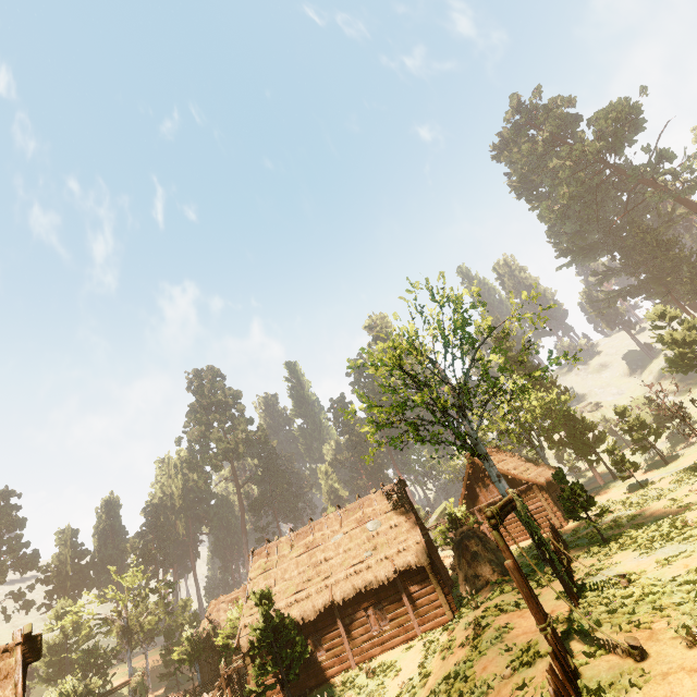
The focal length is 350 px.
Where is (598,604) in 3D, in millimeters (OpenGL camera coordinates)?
(7491, -7687, -10445)

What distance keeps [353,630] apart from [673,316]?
41.8m

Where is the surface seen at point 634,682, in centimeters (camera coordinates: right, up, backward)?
(574, -670, -700)

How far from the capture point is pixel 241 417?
7875 centimetres

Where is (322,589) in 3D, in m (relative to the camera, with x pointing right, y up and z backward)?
(-1.53, -14.41, -20.81)

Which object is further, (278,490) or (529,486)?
(278,490)

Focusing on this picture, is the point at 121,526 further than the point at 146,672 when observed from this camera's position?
Yes

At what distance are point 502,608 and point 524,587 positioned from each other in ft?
21.7

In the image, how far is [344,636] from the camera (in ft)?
64.2

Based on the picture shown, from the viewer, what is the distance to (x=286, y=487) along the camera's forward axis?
76375mm

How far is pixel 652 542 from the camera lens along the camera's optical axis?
1316cm

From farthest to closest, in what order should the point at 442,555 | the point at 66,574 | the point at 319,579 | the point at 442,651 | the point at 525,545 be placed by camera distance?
the point at 66,574, the point at 442,555, the point at 525,545, the point at 319,579, the point at 442,651

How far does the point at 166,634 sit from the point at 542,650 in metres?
49.6

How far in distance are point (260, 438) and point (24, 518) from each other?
3999 centimetres

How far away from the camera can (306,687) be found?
19.1 meters

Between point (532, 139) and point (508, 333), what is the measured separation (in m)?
71.8

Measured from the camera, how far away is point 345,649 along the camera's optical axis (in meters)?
19.4

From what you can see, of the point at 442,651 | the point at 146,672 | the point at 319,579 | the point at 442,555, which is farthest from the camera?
the point at 146,672

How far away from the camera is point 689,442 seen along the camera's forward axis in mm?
41469

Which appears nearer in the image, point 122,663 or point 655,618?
point 655,618

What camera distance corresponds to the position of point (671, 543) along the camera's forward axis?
12.2 meters

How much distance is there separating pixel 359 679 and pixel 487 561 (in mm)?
8967

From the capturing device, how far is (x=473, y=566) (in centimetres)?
1986
